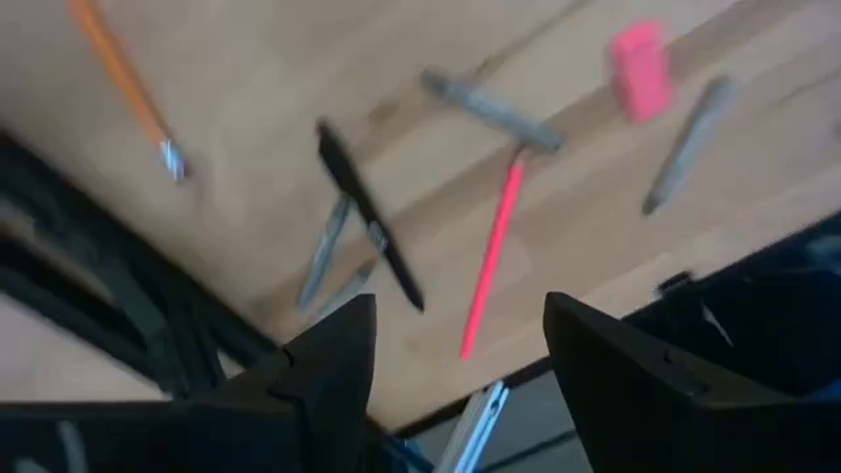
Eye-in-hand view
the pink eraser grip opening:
0.03 metres.
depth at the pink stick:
0.28 metres.
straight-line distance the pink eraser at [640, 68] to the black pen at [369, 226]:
0.17 metres.
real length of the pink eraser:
0.05 metres.
